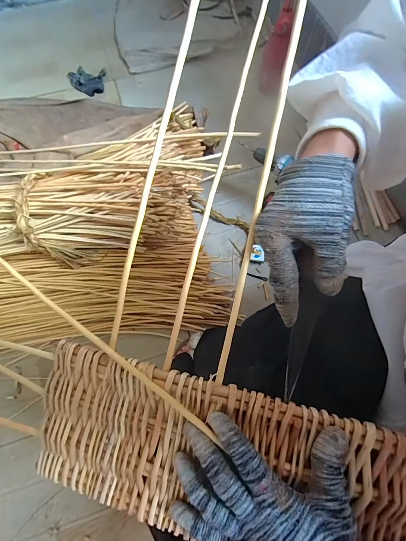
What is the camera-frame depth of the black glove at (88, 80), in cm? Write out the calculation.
Edges: (67, 75), (105, 75)
True span parallel to the image plane ≈ 16.2 cm
Apparent span = 105 − 67 = 38 px
Focal length ≈ 270 px
Distance from the camera = focal length × true span ÷ apparent span = 270 × 16.2 ÷ 38 = 115.1 cm
